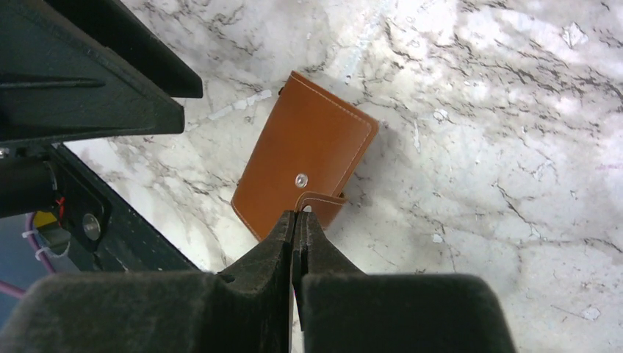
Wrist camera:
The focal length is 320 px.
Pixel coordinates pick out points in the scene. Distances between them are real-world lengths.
Query: how far away is pixel x=388, y=36 from pixel x=189, y=26
Result: 161 millimeters.
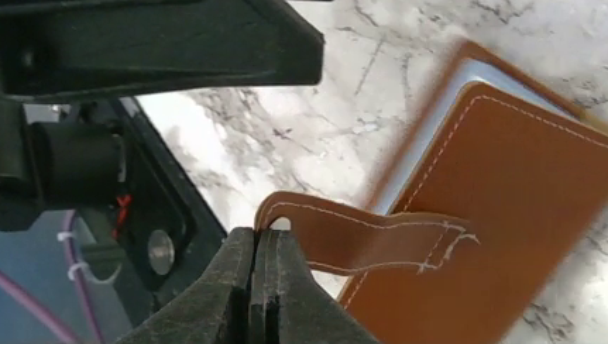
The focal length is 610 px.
Query: how far away is pixel x=535, y=324 from pixel x=463, y=16
Result: 128 millimeters.
